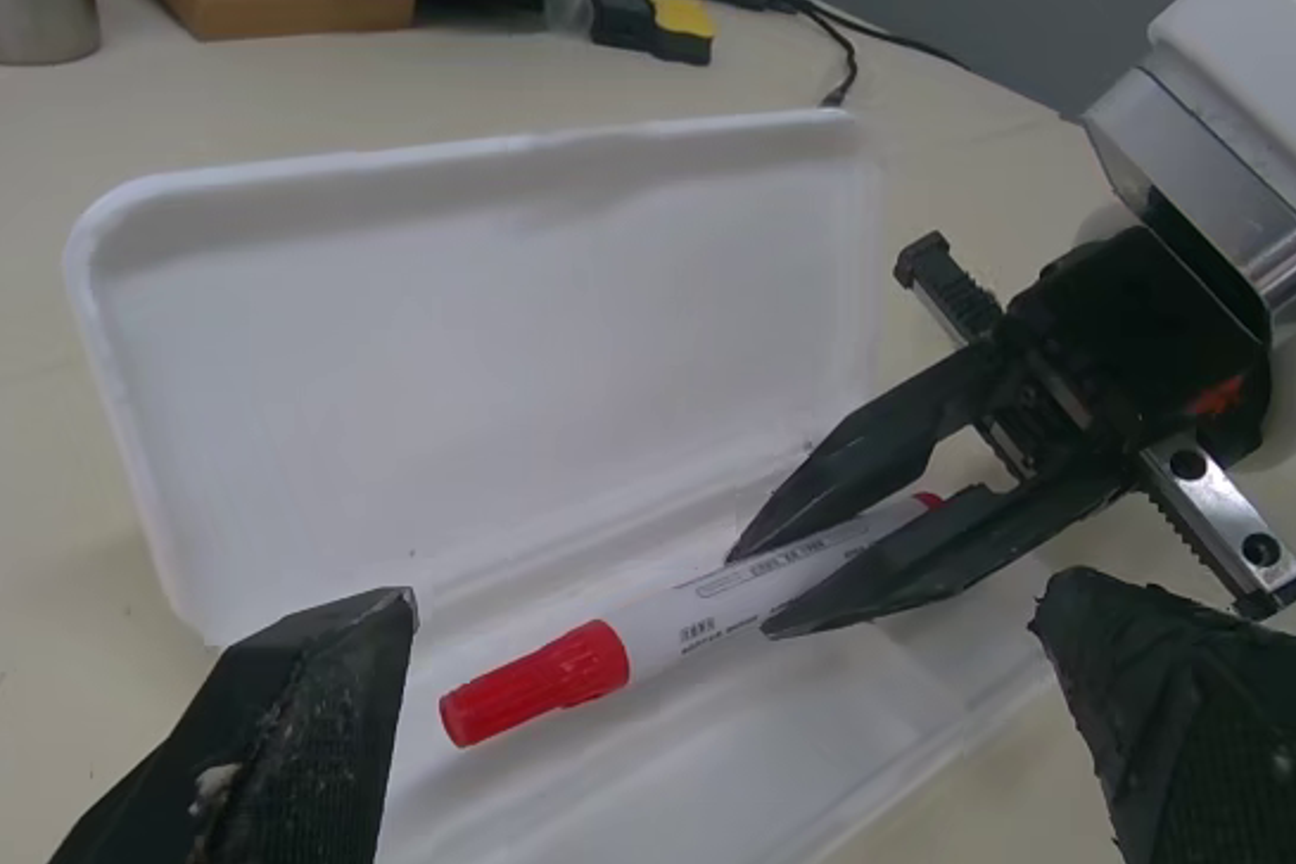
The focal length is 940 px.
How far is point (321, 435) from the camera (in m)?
0.178
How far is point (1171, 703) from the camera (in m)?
0.079
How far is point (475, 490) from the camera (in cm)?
20.6
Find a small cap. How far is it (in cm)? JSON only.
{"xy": [573, 672], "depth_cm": 18.7}
